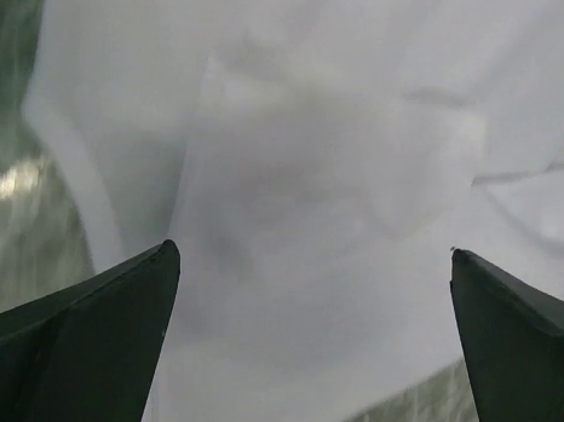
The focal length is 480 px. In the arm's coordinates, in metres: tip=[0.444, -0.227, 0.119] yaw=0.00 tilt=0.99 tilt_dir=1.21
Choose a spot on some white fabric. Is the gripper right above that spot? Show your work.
White fabric: pixel (322, 96)
Where the gripper would land: (226, 238)
Gap right in the picture ≈ 0.051 m
Gap up in the picture ≈ 0.078 m
Picture right, in the arm's axes = (cos(yaw), sin(yaw)) = (cos(0.00), sin(0.00)) = (1.000, 0.000)
Picture up, in the arm's axes = (-sin(yaw), cos(yaw)) = (0.000, 1.000)
Move = gap right × picture right + gap up × picture up = 0.051 × (1.000, 0.000) + 0.078 × (0.000, 1.000) = (0.051, 0.078) m
Goal = tip + move = (0.444, -0.227) + (0.051, 0.078) = (0.495, -0.149) m
Distance to move = √(0.051² + 0.078²) = 0.093 m
Lined up (within 0.02 m)? 0.093 ≥ 0.02, so no
